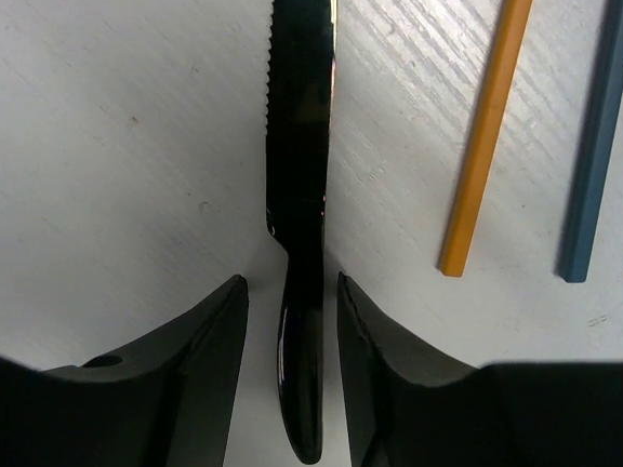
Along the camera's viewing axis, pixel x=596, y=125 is 0.124 metres out.
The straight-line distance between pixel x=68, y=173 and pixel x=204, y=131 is 0.048 metres.
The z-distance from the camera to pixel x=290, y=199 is 0.134 metres.
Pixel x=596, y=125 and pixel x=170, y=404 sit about 0.134 metres from each other.
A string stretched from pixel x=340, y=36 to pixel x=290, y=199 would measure 0.050 metres.
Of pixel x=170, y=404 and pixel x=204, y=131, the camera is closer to pixel x=170, y=404.
